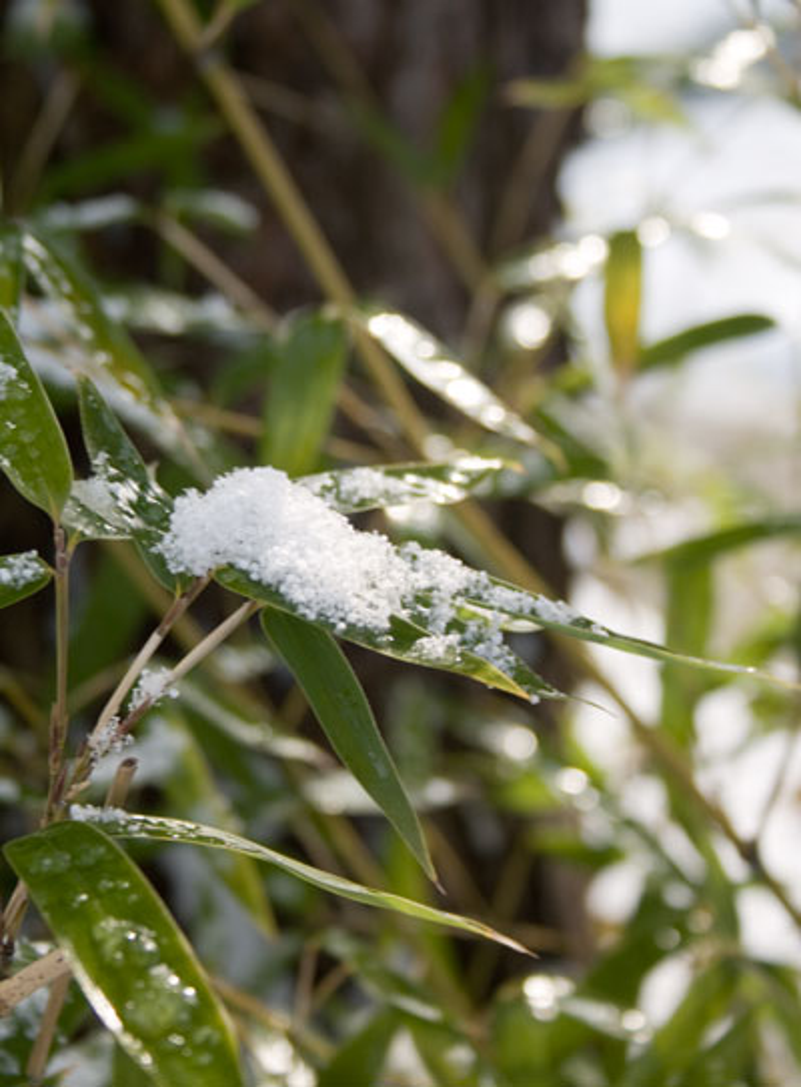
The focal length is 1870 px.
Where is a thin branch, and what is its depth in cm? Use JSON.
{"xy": [61, 671], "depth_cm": 36.3}
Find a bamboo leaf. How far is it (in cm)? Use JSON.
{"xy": [281, 861], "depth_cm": 34.9}
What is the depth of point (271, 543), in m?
0.363
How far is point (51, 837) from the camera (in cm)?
35.5
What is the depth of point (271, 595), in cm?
35.6
